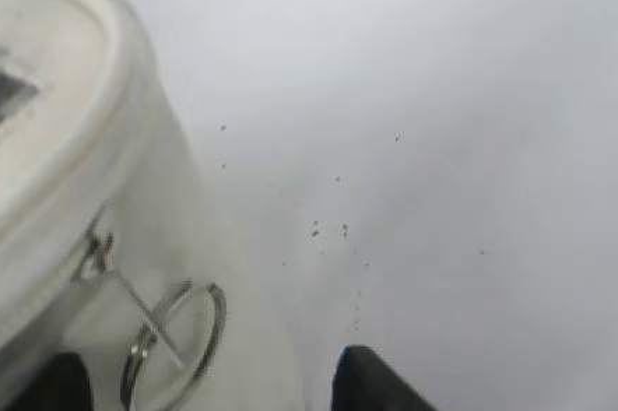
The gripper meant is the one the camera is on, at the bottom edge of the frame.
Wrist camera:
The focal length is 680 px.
Q: quick check: the zipper at <98, 256> left or right of the tool tip
A: Left.
Q: depth of the zipper at <98, 256>
No need to be exact.
A: 10 cm.
